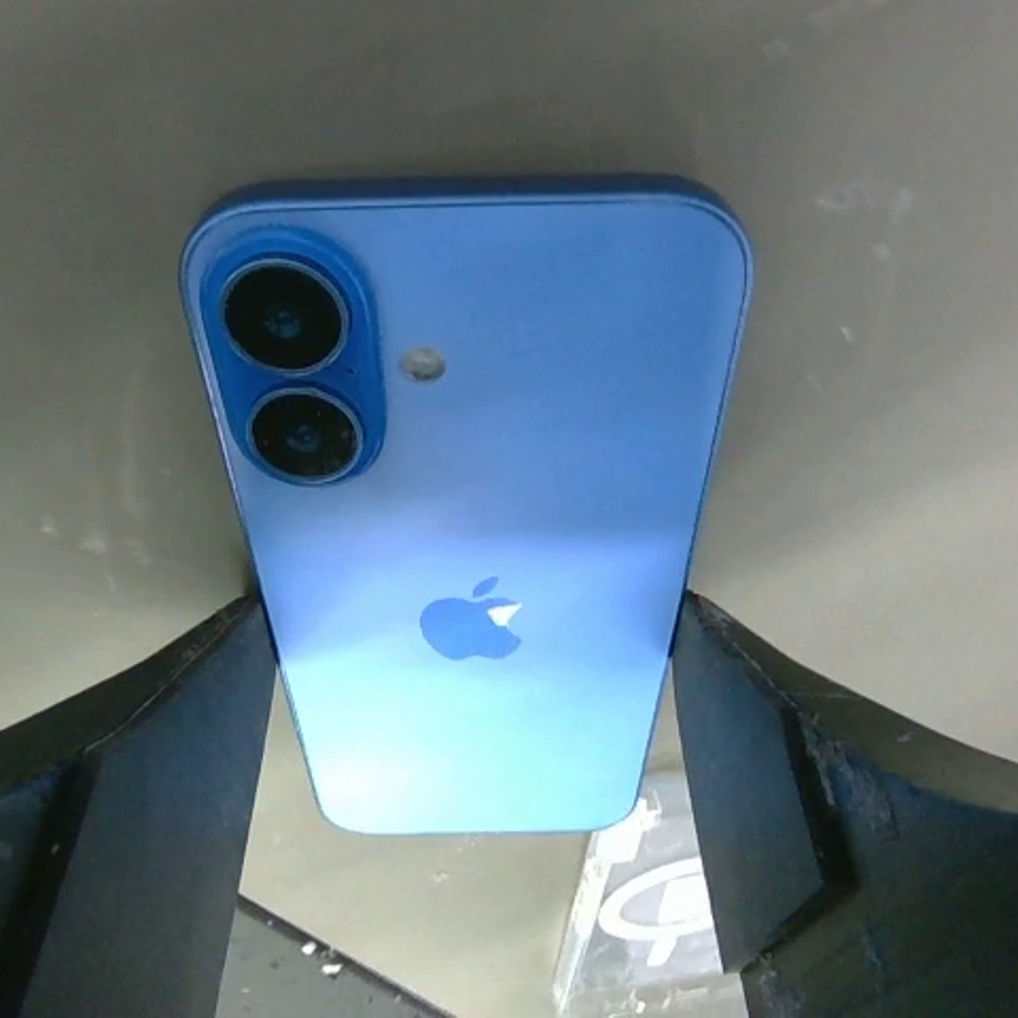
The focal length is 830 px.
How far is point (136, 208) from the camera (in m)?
0.100
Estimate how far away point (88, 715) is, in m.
0.092
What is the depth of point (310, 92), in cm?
9.5
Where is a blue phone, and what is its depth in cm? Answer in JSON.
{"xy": [467, 380], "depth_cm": 11.1}
